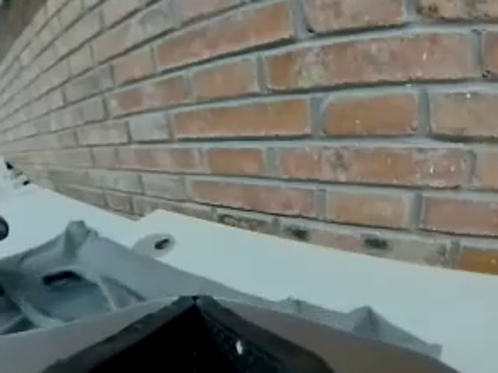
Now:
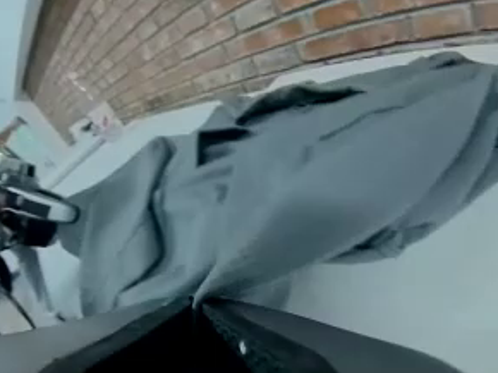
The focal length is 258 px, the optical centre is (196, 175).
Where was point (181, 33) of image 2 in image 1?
[82, 118]
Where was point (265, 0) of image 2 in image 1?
[160, 117]
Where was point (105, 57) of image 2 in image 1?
[22, 108]
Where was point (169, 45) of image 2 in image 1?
[71, 125]
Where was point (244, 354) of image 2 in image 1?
on the gripper
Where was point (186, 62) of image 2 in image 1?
[83, 149]
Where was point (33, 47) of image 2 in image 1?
out of view
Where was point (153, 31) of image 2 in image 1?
[60, 105]
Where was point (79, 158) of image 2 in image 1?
out of view
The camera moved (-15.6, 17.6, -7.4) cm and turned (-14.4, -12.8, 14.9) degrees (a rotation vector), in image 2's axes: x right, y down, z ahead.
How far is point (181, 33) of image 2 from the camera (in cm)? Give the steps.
Same point in image 1: (82, 118)
Lens distortion: too large to triangulate
Depth ≈ 70.1 cm
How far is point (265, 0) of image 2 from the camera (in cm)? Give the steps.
Same point in image 1: (160, 117)
Lens distortion: too large to triangulate
Depth ≈ 49.5 cm
